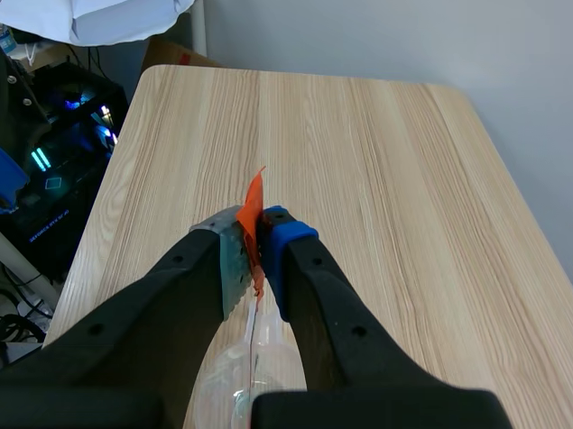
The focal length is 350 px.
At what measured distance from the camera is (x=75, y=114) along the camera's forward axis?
2.989ft

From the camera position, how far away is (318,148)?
21.12 inches

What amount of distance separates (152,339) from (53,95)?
1.085m

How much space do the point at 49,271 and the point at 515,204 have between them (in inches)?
47.01

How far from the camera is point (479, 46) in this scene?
1.983 feet

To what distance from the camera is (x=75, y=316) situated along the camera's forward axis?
0.360 m

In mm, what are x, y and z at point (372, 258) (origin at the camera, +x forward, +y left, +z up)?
(431, -105, -53)

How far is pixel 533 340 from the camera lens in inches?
15.15

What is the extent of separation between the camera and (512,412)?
340 millimetres

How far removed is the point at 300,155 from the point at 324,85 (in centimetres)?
18.8

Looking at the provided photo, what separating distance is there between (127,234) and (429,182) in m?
0.416

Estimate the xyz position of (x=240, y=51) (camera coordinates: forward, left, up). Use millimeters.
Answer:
(902, 118, 419)

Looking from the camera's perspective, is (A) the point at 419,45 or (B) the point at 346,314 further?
(A) the point at 419,45

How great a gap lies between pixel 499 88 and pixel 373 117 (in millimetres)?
253

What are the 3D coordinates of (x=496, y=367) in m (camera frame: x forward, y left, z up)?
(0.365, -0.222, -0.161)

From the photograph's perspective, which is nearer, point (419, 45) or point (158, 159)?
point (158, 159)

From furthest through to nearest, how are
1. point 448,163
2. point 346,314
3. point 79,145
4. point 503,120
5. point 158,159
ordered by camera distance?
point 79,145, point 503,120, point 448,163, point 158,159, point 346,314

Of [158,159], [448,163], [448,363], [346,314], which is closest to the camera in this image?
[346,314]

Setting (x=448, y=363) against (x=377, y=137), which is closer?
(x=448, y=363)

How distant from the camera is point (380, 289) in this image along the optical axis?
40.7 cm

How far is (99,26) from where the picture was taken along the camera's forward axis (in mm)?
607

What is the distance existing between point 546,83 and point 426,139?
0.234m

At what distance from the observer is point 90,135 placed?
3.784ft
